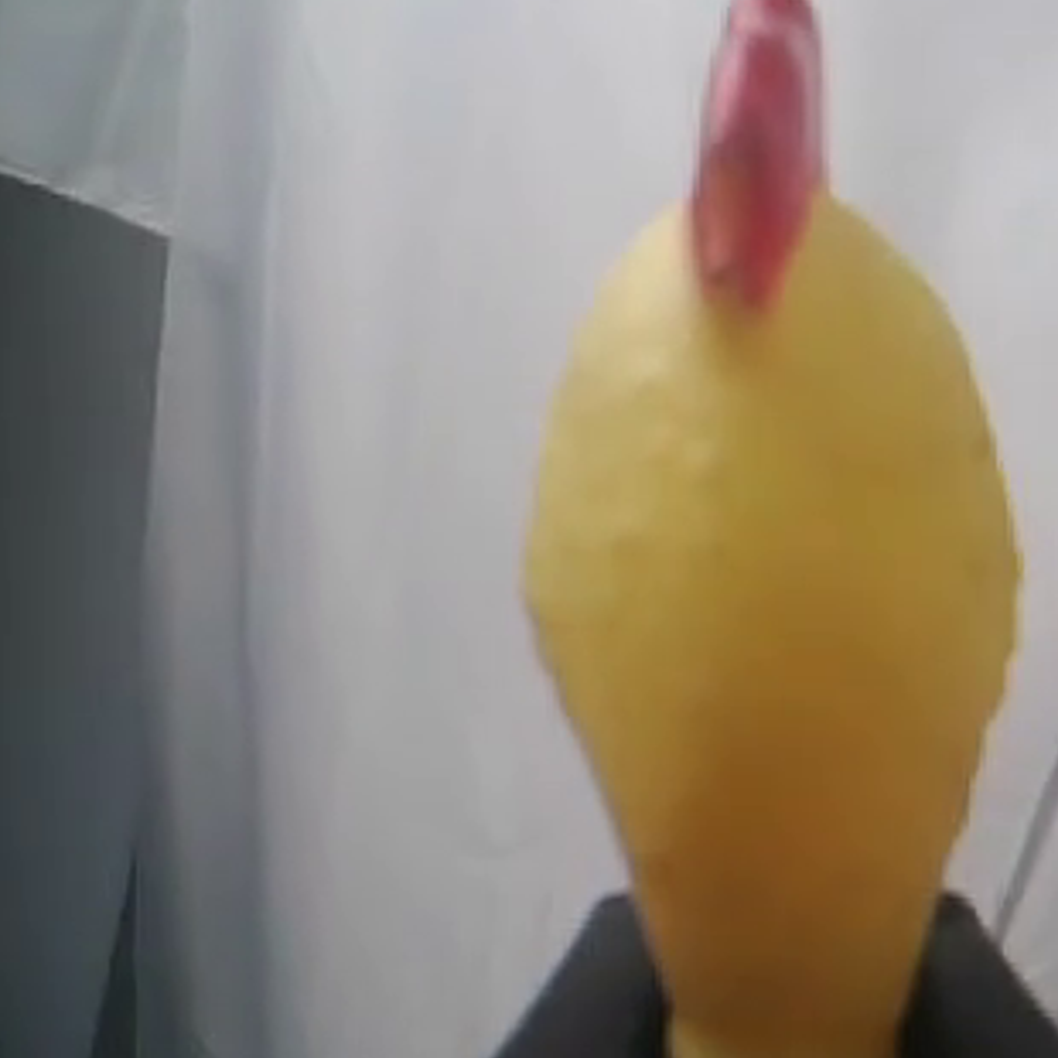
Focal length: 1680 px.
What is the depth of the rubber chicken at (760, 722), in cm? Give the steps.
Actual span ~ 2.3 cm
Endpoints: (589, 750), (1000, 684)
Apparent span = sqrt((1000 - 589)**2 + (750 - 684)**2) = 416 px
Depth = focal length * actual span / apparent span = 1680 * 2.3 / 416 = 9.3 cm
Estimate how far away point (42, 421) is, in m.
1.001
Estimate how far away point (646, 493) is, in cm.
8.6
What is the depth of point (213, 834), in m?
0.815
